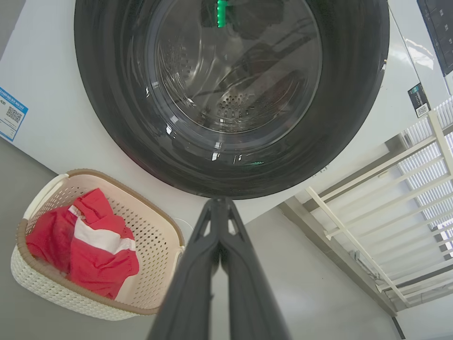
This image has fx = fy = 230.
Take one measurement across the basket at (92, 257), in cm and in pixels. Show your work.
True size ≈ 23.0 cm
Edge pixels: (69, 309), (125, 186)
Size in pixels = √((125 - 69)² + (309 - 186)²) = 135 px
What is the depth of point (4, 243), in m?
0.37
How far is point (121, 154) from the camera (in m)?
0.47
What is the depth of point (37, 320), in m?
0.34
